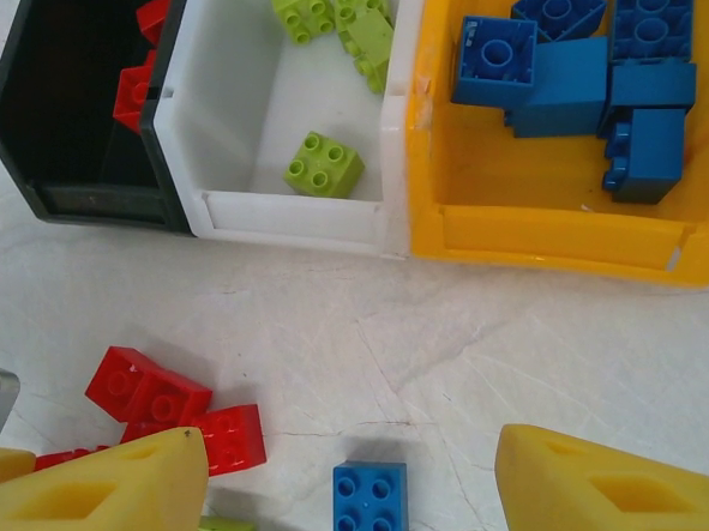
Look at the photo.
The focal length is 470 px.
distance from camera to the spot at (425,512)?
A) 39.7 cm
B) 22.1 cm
B
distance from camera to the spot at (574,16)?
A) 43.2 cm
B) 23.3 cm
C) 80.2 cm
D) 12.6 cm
B
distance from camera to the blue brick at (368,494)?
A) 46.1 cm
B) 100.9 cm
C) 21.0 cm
C
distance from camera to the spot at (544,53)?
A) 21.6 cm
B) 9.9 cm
A
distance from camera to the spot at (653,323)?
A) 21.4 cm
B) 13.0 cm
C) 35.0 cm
A
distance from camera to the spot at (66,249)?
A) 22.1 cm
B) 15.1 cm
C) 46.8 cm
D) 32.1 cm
D
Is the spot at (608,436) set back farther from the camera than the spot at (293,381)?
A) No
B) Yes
A
